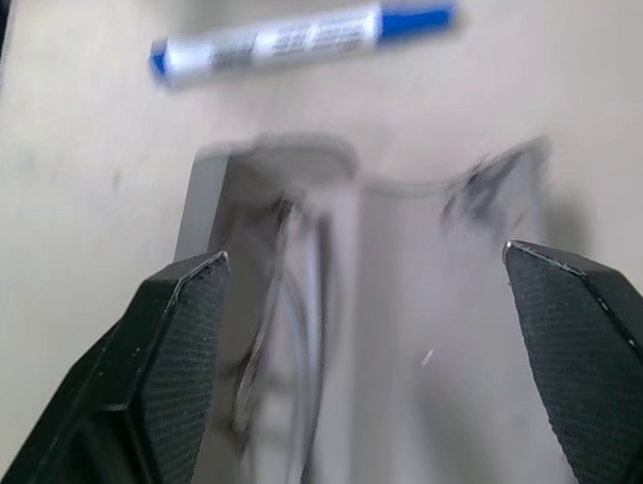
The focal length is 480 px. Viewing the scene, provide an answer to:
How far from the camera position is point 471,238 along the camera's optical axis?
162 mm

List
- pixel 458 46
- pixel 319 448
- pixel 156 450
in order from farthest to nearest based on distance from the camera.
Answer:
1. pixel 458 46
2. pixel 319 448
3. pixel 156 450

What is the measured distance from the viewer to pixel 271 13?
201mm

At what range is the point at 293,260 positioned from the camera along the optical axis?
0.523ft

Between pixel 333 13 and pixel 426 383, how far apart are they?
0.152m

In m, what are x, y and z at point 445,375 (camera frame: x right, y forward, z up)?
(0.039, 0.151, -0.042)

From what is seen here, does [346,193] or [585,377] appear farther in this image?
[346,193]

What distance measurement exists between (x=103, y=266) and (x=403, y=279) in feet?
0.358

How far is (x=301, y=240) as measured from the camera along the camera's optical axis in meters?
0.161

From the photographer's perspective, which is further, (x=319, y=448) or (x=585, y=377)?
(x=319, y=448)

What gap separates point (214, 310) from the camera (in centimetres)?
9.2

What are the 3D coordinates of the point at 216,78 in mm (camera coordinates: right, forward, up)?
(-44, 196, 68)

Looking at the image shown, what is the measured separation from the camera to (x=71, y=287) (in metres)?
0.174

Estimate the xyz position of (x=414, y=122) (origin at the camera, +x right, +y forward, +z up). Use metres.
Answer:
(0.035, 0.179, 0.045)

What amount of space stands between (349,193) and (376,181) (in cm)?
1.5

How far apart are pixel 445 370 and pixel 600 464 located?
0.081 meters

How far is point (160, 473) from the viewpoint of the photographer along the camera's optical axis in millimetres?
66

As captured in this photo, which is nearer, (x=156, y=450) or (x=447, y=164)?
(x=156, y=450)

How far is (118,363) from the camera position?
0.211 feet

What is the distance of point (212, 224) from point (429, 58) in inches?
4.31

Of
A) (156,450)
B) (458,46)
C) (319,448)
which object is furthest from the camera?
(458,46)

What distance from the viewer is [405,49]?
189mm

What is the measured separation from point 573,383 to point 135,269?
0.146 metres
